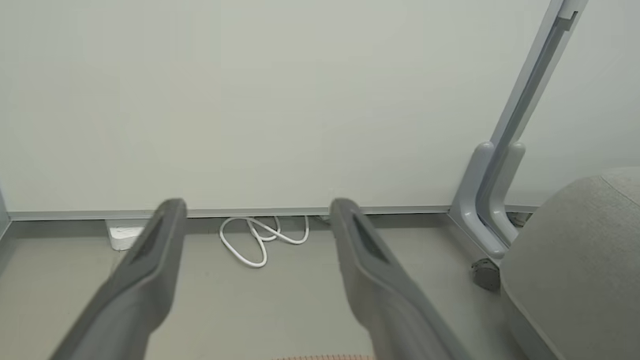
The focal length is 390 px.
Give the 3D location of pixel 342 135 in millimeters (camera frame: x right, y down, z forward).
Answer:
(42, -83, 728)

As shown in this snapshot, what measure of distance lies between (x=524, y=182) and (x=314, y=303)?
0.570 m

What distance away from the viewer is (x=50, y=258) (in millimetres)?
653

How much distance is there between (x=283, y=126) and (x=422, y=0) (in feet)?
0.982

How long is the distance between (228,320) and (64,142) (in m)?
0.405

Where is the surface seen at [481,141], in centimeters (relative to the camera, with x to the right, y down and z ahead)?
(32.7, -7.8, 82.7)

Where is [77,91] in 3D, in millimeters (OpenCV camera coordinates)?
(-374, -139, 554)

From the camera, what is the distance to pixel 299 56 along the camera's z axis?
0.624m

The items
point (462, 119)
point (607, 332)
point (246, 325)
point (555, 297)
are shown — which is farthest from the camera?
point (462, 119)

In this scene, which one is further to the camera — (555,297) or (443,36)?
(443,36)

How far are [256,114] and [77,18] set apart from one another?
0.303m

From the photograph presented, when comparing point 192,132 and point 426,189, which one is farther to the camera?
point 426,189

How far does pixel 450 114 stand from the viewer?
767mm

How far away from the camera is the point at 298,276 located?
74.0cm

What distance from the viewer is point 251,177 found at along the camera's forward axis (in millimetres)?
726

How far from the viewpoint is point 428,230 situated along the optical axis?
94.3 cm

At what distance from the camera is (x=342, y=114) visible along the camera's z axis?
70.5 cm

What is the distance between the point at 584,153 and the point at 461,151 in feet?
1.030

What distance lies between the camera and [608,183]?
0.544 metres

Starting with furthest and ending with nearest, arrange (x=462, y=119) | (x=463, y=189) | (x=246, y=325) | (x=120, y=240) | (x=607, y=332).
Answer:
(x=463, y=189) > (x=462, y=119) > (x=120, y=240) > (x=246, y=325) > (x=607, y=332)

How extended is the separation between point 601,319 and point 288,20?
571mm

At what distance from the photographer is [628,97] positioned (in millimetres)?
853

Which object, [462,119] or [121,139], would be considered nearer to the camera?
[121,139]
